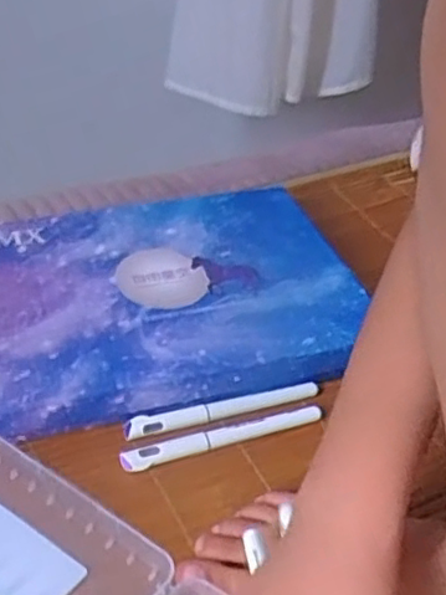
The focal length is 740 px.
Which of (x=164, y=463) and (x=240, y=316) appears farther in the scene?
(x=240, y=316)

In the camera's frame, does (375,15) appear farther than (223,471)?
Yes

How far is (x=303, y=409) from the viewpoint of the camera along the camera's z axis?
483 millimetres

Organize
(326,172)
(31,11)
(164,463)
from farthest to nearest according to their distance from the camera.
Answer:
(31,11)
(326,172)
(164,463)

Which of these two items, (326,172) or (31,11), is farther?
(31,11)

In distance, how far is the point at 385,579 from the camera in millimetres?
283

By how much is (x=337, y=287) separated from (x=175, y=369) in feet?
0.47

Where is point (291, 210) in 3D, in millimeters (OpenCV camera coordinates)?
(54, -70, 605)

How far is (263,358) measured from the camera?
480 mm

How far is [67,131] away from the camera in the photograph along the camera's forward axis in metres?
1.05

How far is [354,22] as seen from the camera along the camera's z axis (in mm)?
1016

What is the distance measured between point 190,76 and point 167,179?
1.103 ft

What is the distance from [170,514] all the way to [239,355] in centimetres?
11.1

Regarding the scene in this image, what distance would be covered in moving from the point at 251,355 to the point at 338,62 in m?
0.68

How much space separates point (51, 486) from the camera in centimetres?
41.5

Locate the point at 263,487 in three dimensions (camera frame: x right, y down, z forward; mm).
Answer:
(24, 113, 446)

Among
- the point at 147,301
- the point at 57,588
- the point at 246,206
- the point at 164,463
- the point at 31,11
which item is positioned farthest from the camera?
the point at 31,11

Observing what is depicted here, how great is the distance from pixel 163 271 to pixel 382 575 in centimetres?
29.6

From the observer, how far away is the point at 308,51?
990mm

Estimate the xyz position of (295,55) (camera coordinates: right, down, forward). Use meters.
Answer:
(0.091, -0.311, 0.971)

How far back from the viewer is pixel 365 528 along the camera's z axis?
0.29m

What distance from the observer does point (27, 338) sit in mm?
470

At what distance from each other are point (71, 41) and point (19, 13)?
0.350 feet
